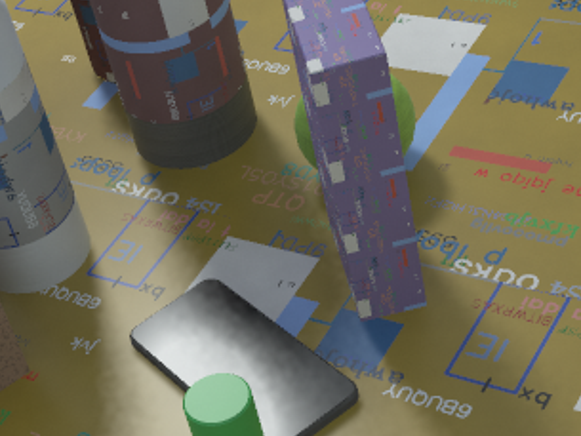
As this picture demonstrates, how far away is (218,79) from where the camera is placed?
0.960 meters

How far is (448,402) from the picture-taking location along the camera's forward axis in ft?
2.622

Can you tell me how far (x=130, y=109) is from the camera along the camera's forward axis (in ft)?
3.215

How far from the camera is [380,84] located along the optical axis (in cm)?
75.1
